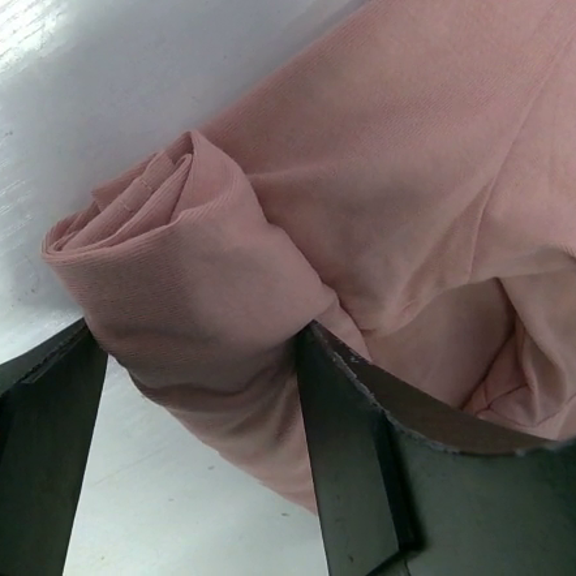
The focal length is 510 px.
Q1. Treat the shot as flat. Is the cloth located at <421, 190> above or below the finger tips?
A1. above

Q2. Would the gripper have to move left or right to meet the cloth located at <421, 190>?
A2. right

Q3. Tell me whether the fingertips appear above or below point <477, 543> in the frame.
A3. above

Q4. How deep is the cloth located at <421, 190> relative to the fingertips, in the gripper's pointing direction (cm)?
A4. roughly 2.9 cm

